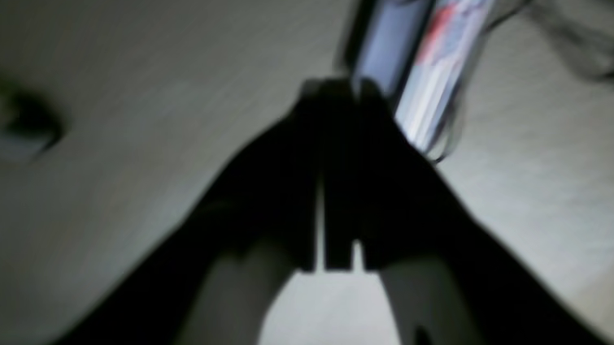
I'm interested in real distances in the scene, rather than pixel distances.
Checking: how far is the spot at <172, 176> from the spot at <571, 62>?
26.3 inches
Checking: how far is the spot at <482, 153> from the spot at <372, 63>?
11.1 inches
Checking: how far is the spot at <73, 87> from the spot at <546, 220>?
33.8 inches
For this image, determine the depth of the spot at <482, 153>.
29.5 inches
How far away does the spot at <172, 176> sit from the point where this was shot?
29.9 inches
What's the range from the camera to the spot at <546, 220>?
33.1 inches
Say which is nearer to the lens: the spot at <45, 228> or the spot at <571, 62>.
The spot at <571, 62>
